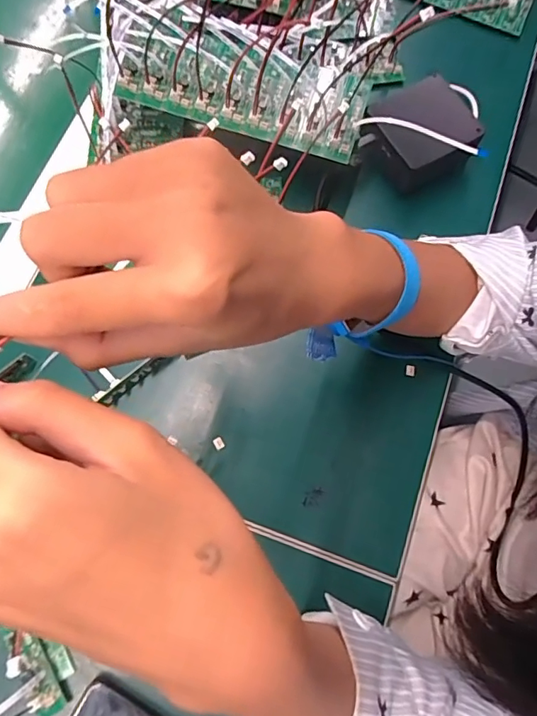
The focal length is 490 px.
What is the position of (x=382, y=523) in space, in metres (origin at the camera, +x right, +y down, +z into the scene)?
(0.084, 0.119, 0.364)

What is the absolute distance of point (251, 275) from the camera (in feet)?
0.502

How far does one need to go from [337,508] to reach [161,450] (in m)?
0.248

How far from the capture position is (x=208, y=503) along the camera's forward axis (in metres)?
0.148

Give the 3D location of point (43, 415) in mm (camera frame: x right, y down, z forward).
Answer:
(-64, 16, 142)

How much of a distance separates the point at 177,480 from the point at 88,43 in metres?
0.372

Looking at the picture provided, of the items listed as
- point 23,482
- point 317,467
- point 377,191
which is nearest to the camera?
point 23,482

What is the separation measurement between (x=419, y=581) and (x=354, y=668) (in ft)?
0.772

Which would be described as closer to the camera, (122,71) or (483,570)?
(122,71)

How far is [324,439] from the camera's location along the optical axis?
0.374 meters

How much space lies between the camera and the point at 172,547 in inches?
5.24

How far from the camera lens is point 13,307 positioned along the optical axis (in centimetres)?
15.2

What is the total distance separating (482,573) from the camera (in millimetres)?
454

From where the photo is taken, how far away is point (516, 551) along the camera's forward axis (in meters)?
0.442

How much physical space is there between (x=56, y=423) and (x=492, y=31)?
1.834 ft

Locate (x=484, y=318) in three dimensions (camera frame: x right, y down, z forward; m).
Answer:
(0.141, -0.027, 0.316)

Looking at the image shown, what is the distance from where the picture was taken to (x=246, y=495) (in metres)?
0.369

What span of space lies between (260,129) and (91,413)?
0.307 metres

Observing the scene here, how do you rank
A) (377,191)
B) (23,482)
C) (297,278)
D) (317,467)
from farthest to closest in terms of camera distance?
(377,191) → (317,467) → (297,278) → (23,482)

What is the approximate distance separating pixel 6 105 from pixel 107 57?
0.136 metres

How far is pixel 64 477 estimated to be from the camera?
12.5 cm

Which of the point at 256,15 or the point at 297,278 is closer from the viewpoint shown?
the point at 297,278

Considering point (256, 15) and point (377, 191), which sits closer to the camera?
point (256, 15)
